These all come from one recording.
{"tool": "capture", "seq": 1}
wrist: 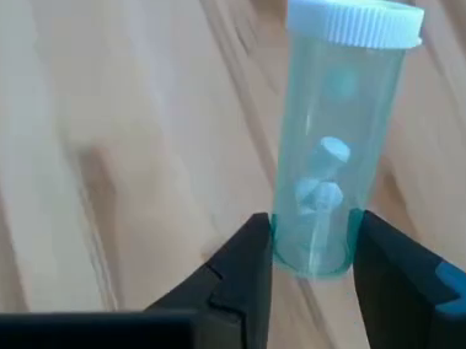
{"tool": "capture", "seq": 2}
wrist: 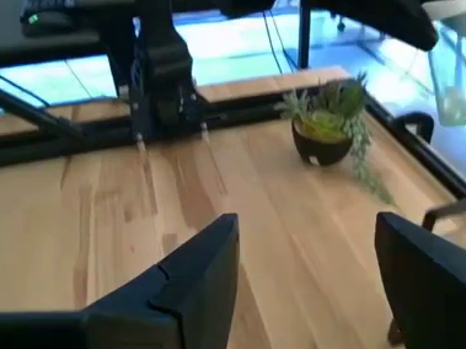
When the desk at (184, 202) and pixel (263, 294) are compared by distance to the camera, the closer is pixel (263, 294).
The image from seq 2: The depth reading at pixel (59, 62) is 97.2cm.
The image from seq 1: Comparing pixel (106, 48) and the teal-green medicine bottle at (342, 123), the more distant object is pixel (106, 48).
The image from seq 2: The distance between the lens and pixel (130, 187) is 61.2cm.
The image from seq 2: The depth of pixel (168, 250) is 51.0cm.
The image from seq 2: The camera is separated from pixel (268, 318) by 42.7cm.
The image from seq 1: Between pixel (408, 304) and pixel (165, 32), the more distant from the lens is pixel (165, 32).
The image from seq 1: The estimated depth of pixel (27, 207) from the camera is 20.4cm.
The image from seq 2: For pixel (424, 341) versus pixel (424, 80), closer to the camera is pixel (424, 341).
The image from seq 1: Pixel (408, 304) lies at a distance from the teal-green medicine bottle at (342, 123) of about 4.2cm.
